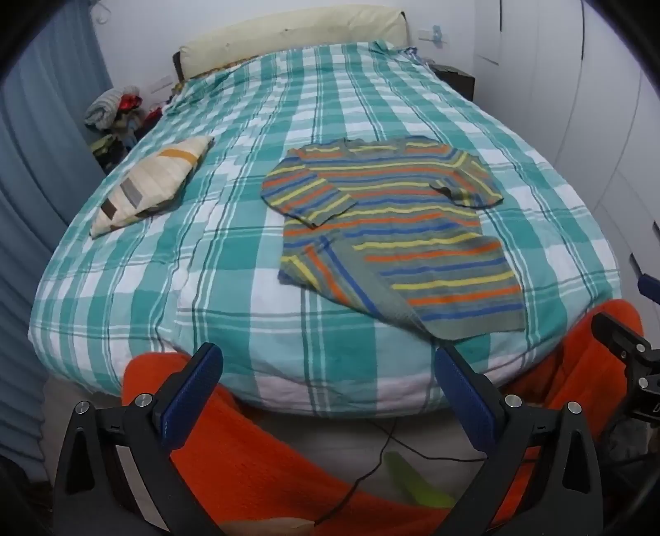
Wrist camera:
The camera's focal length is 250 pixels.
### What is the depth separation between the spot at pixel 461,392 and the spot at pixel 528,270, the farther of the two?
24.2 centimeters

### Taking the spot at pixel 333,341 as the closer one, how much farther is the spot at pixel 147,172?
21.7 centimeters

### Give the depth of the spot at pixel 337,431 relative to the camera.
62.9 centimeters

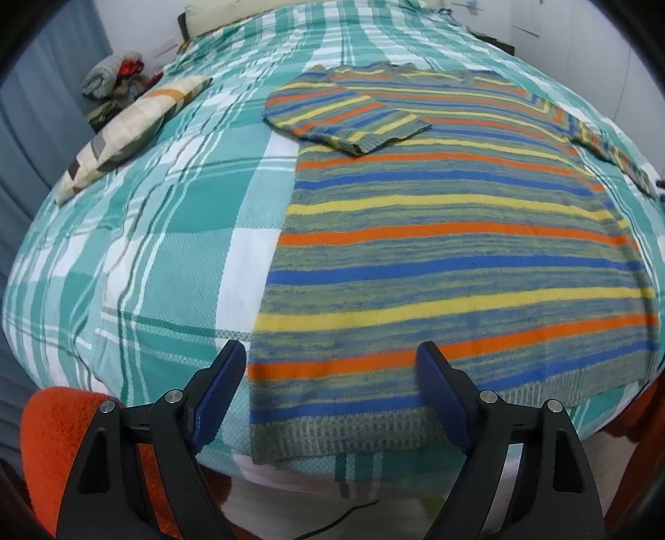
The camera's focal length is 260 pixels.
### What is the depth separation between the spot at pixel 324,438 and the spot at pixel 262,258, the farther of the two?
5.3 centimeters

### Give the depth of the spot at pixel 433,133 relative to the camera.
20.9 centimeters

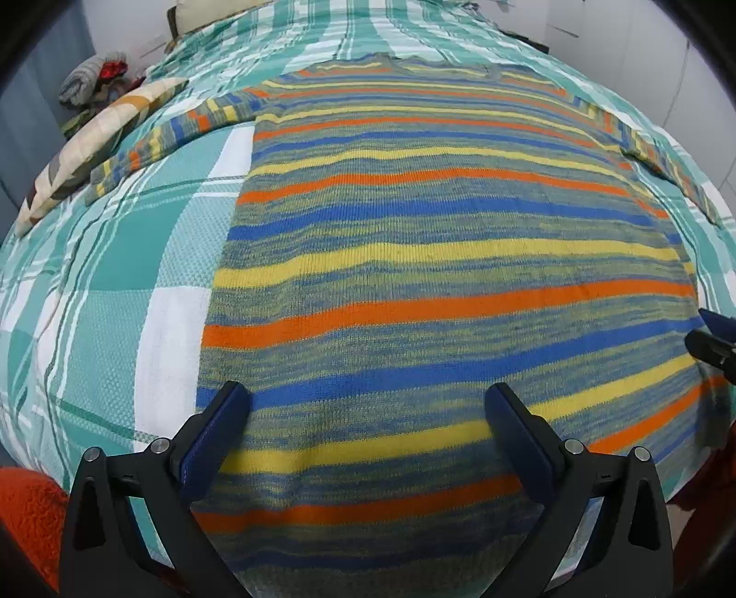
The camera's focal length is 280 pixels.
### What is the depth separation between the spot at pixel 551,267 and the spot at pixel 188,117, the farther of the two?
11.3 centimeters

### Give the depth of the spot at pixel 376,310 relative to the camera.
10.9 centimeters

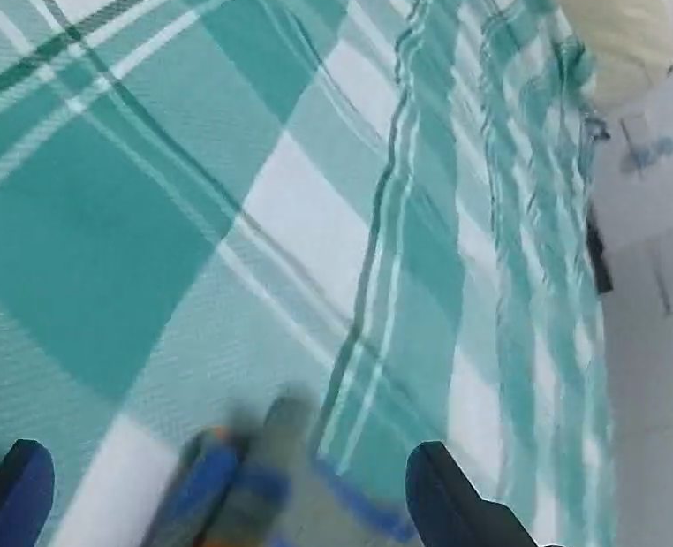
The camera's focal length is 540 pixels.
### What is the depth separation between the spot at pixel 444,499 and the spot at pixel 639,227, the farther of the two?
166.8 centimeters

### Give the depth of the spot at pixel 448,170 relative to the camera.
46.0 centimeters

